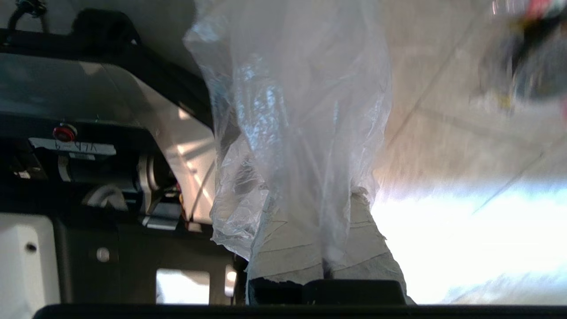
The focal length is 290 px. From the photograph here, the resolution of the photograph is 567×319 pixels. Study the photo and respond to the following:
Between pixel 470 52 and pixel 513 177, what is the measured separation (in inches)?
18.58

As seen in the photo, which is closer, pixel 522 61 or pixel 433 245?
pixel 522 61

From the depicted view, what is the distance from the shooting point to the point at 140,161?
1.820 ft

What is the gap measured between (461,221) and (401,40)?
2.361ft

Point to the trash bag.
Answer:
(292, 133)

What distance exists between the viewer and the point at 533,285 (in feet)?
4.199

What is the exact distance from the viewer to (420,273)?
47.34 inches

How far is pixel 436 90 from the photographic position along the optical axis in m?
0.667

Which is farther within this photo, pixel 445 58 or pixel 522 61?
pixel 445 58

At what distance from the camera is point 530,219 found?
97.4cm

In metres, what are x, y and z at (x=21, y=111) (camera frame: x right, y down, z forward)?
(-0.398, -0.073, 0.422)

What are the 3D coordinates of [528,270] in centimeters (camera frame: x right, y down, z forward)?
(102.9, 46.4, 119.5)

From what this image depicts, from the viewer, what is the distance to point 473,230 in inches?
40.19

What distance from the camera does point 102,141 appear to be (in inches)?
18.08

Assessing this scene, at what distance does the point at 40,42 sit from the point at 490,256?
1477mm

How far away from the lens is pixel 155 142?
46.0 centimetres

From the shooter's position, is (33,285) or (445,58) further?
(445,58)

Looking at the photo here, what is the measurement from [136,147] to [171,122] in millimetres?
89
